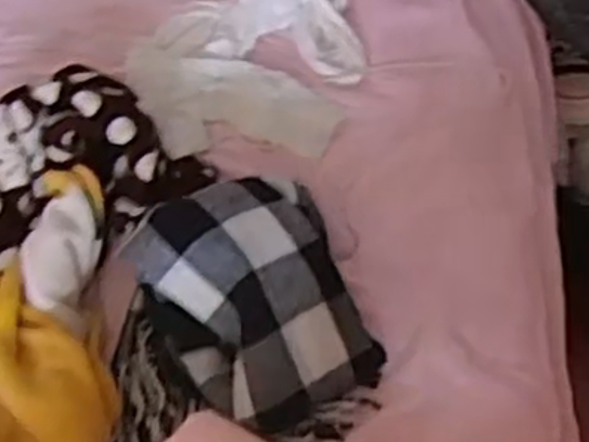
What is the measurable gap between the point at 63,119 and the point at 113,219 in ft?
0.372

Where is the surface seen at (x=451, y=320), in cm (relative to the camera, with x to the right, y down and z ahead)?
(14.7, 9.3, 94.3)

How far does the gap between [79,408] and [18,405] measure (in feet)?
0.168

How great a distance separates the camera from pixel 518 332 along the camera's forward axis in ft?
3.072

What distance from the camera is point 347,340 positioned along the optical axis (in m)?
0.895

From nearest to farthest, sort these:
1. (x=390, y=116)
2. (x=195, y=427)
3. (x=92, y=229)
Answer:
(x=195, y=427)
(x=92, y=229)
(x=390, y=116)

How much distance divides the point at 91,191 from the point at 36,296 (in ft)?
0.376

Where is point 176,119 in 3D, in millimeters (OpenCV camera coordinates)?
(-130, -111, 1098)

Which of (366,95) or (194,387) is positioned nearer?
(194,387)

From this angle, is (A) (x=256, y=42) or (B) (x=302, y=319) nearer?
(B) (x=302, y=319)

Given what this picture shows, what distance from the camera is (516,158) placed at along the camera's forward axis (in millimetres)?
1022

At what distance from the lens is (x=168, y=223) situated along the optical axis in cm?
91.9

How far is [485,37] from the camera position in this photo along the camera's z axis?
43.45 inches

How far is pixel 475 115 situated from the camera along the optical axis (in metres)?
1.048

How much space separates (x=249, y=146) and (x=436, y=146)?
0.199m

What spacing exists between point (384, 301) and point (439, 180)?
0.480 feet

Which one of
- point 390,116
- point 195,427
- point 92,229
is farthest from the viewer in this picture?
point 390,116

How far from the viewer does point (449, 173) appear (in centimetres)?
101.8

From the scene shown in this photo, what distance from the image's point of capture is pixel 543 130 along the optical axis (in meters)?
1.038

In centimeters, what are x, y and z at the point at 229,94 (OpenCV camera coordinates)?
(-7.2, -14.0, 110.2)

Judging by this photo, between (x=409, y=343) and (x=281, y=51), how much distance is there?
1.260ft

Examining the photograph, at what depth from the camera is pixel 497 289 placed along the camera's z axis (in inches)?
37.69

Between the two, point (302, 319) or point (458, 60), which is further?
point (458, 60)
